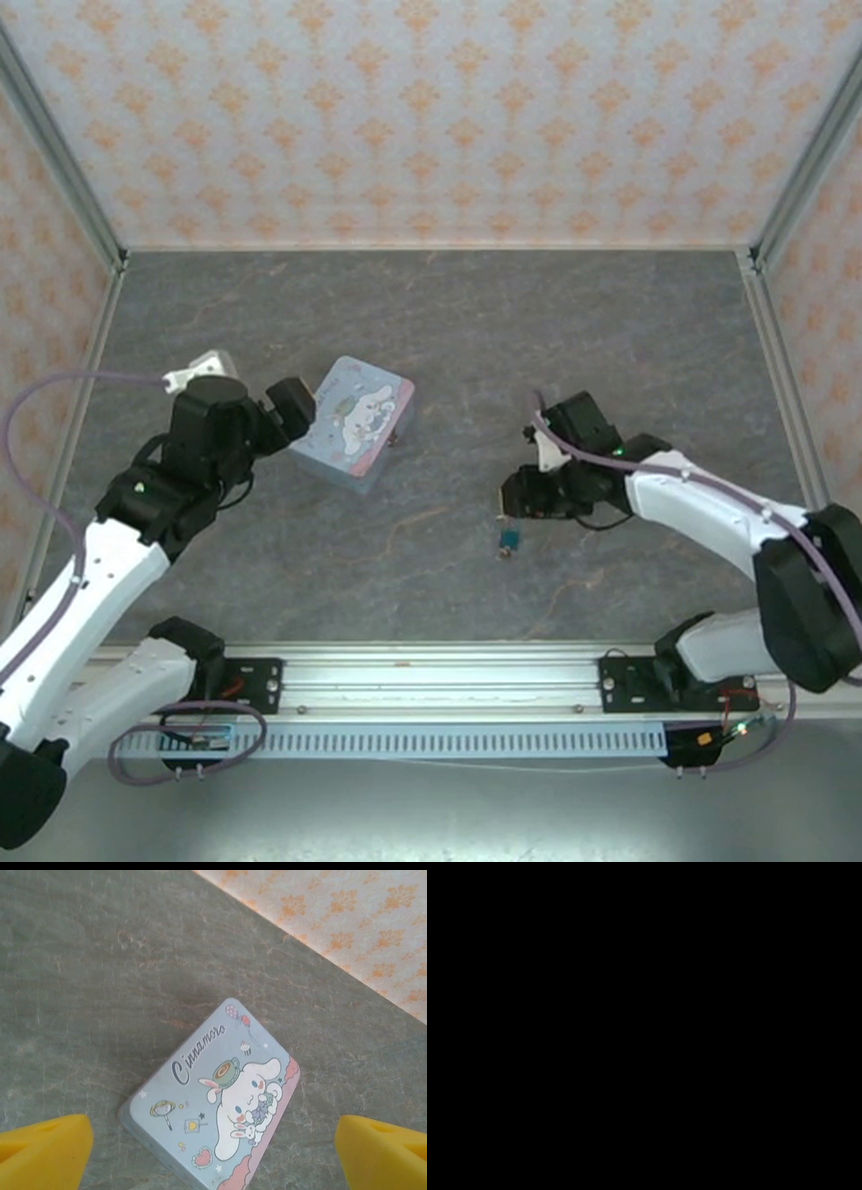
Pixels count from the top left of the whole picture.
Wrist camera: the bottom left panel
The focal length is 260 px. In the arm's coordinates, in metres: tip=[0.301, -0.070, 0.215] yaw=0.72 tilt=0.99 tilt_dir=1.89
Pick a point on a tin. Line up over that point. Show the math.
Tin: pixel (220, 1117)
Going straight down, the gripper lands at: (108, 1142)
Offset right in the picture ≈ 0.084 m
Offset up in the picture ≈ 0.021 m
Picture right, in the arm's axes = (cos(yaw), sin(yaw)) = (cos(0.72), sin(0.72)) = (0.752, 0.659)
Picture up, in the arm's axes = (-sin(yaw), cos(yaw)) = (-0.659, 0.752)
Move = offset right × picture right + offset up × picture up = 0.084 × (0.752, 0.659) + 0.021 × (-0.659, 0.752) = (0.049, 0.071) m
Target = tip + move = (0.301, -0.070) + (0.049, 0.071) = (0.350, 0.001) m
Length of the move = √(0.049² + 0.071²) = 0.086 m
Lined up to begin with (within 0.02 m)? 0.086 ≥ 0.02, so no
